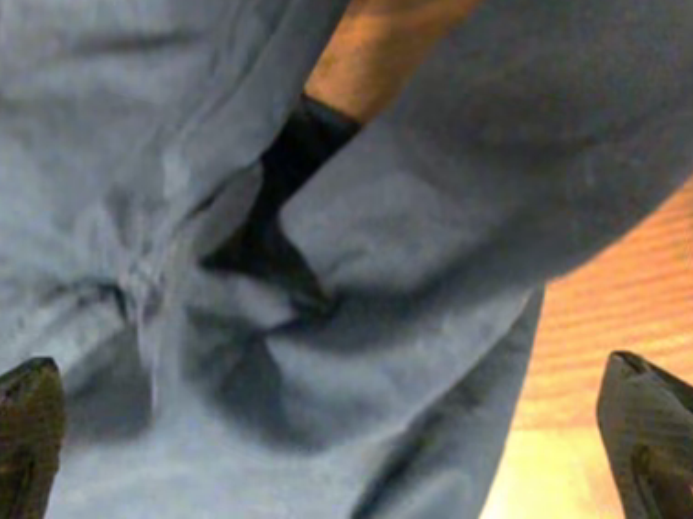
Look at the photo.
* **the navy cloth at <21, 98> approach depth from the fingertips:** 17.8 cm.
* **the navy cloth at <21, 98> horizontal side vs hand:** Left.
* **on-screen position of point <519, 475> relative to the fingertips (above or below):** Below.
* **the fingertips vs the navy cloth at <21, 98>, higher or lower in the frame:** Lower.
